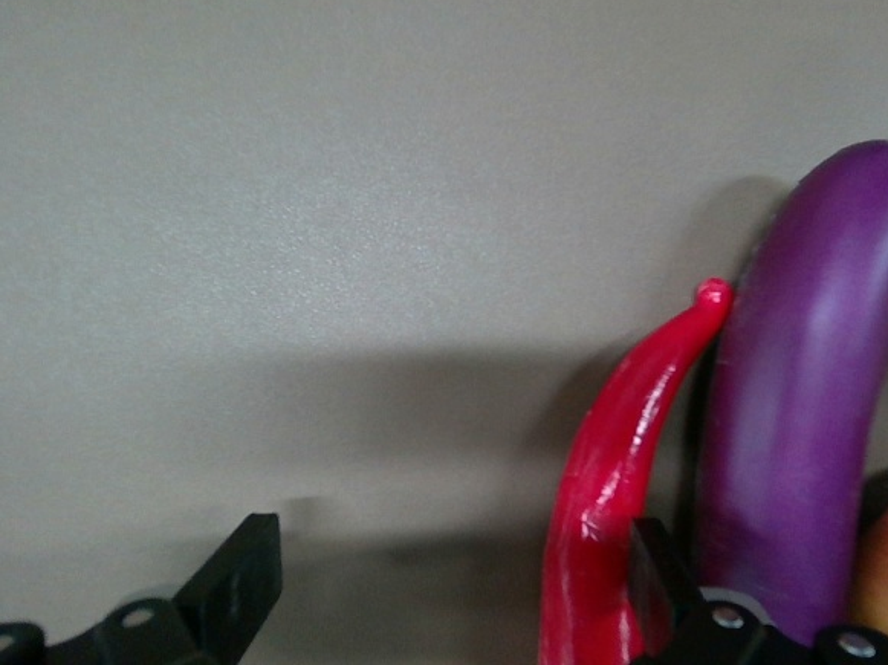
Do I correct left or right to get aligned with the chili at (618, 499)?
right
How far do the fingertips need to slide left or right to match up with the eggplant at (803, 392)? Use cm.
right 8.5
